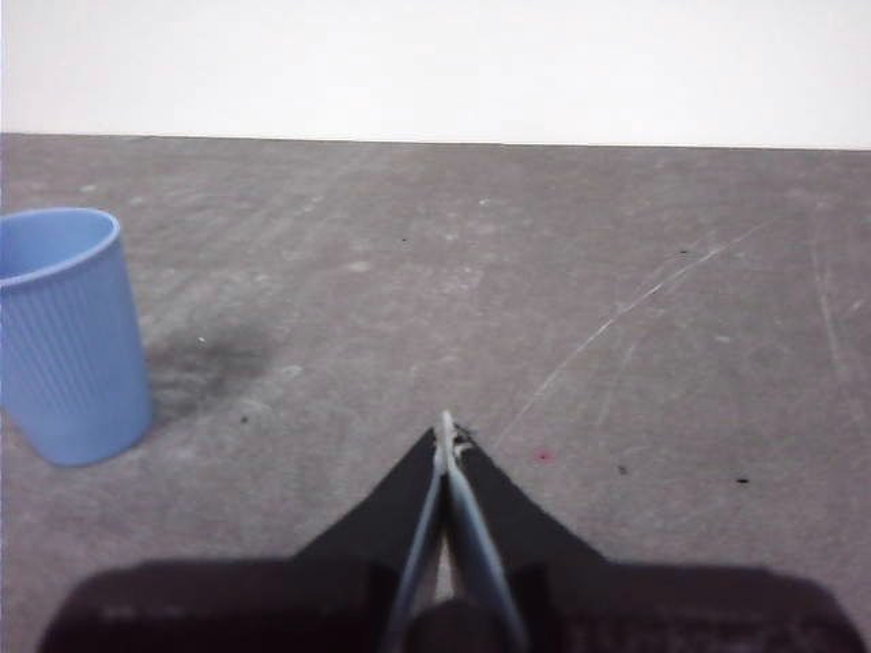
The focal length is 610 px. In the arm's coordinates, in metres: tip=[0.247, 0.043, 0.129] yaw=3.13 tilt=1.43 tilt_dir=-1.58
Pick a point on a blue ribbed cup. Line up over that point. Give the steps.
Blue ribbed cup: pixel (74, 391)
Where the gripper would land: below the image
Gap right in the image ≈ -0.166 m
Gap up in the image ≈ 0.122 m
Image right, in the arm's axes = (cos(yaw), sin(yaw)) = (cos(3.13), sin(3.13)) = (-1.000, 0.012)
Image up, in the arm's axes = (-sin(yaw), cos(yaw)) = (-0.012, -1.000)
Move = gap right × image right + gap up × image up = -0.166 × (-1.000, 0.012) + 0.122 × (-0.012, -1.000) = (0.165, -0.124) m
Target = tip + move = (0.247, 0.043) + (0.165, -0.124) = (0.412, -0.081) m
Distance to move = √(0.165² + (-0.124)²) = 0.206 m
Lined up before moving (within 0.02 m)? 0.206 ≥ 0.02, so no
